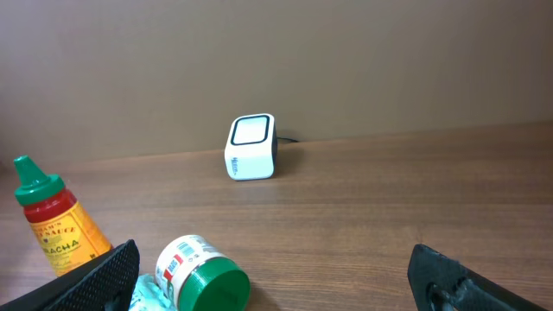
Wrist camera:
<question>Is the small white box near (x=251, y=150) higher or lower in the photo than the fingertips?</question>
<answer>higher</answer>
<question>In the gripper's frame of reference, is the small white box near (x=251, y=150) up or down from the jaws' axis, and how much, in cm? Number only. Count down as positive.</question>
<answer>13</answer>
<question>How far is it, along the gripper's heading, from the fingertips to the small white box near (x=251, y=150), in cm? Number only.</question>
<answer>39</answer>
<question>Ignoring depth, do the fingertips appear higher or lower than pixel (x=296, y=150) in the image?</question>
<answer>lower</answer>
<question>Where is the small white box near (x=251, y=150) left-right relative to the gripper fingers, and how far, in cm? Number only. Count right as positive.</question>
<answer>-4</answer>
